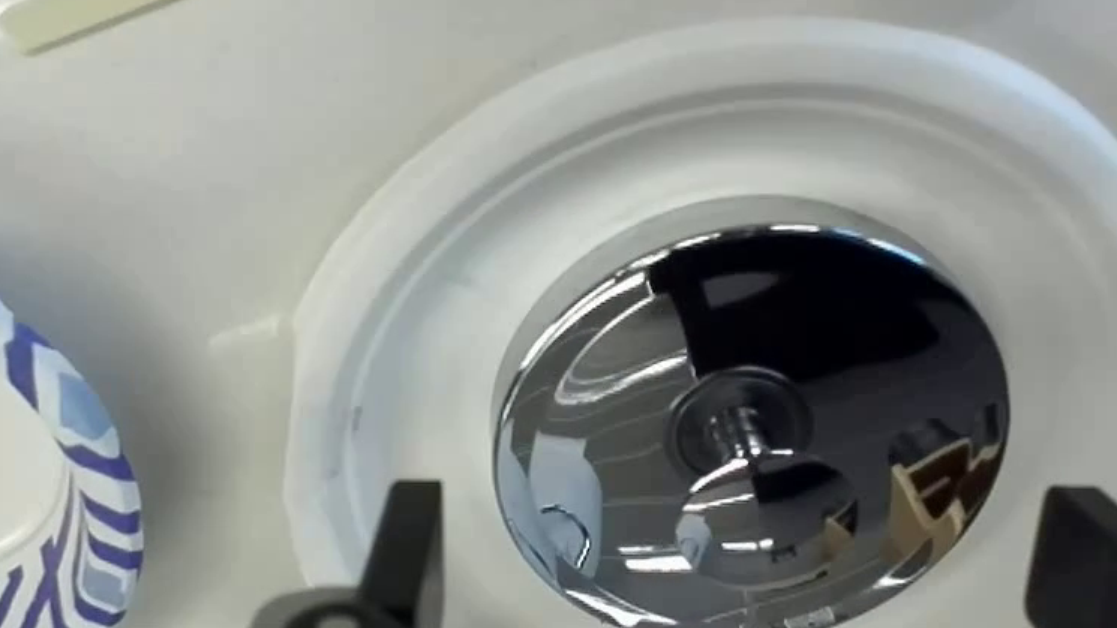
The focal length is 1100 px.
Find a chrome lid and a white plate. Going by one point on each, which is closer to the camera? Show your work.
Chrome lid: at (754, 411), depth ≈ 27.8 cm
White plate: at (874, 119), depth ≈ 23.2 cm
Compare the depths: 23.2 < 27.8
Closer to the camera: white plate
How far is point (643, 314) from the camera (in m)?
0.263
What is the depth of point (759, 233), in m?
0.252
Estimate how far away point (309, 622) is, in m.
0.115
